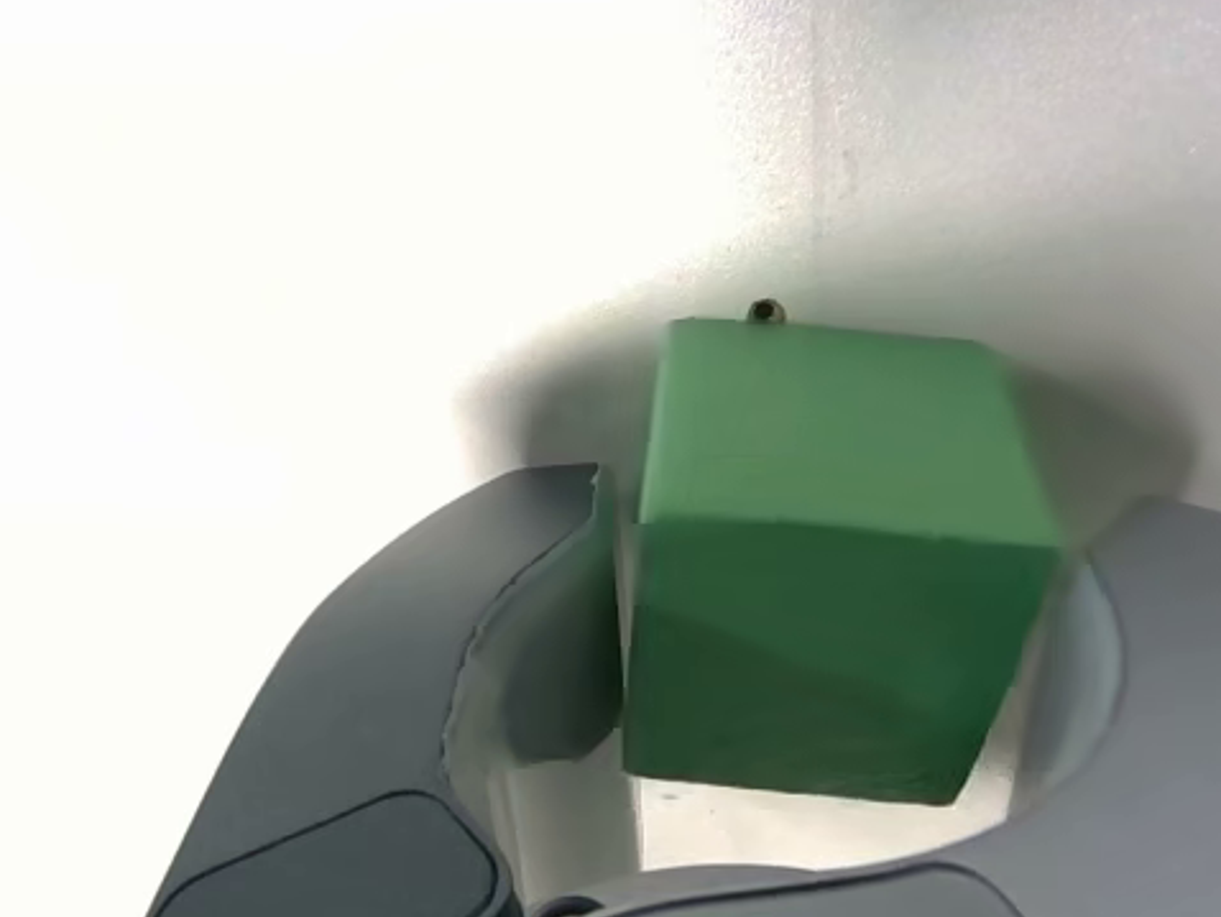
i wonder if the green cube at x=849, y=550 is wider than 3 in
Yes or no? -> no
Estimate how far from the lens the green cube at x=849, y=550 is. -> 9.3 cm
